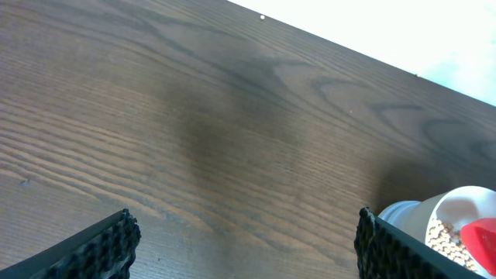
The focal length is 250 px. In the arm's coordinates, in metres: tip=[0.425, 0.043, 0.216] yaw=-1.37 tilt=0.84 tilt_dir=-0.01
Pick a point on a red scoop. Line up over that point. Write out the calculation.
Red scoop: pixel (477, 232)
Spot straight below the gripper: (205, 233)
Error right in the picture ≈ 0.270 m
Error up in the picture ≈ 0.002 m
Picture right, in the arm's axes = (cos(yaw), sin(yaw)) = (cos(-1.37), sin(-1.37)) = (0.199, -0.980)
Picture up, in the arm's axes = (-sin(yaw), cos(yaw)) = (0.980, 0.199)
Move = error right * picture right + error up * picture up = 0.270 * (0.199, -0.980) + 0.002 * (0.980, 0.199) = (0.056, -0.264) m
Target = tip + move = (0.425, 0.043) + (0.056, -0.264) = (0.481, -0.221) m
Distance to move = sqrt(0.056^2 + (-0.264)^2) = 0.270 m
Lined up before moving (within 0.02 m)? 0.270 >= 0.02, so no
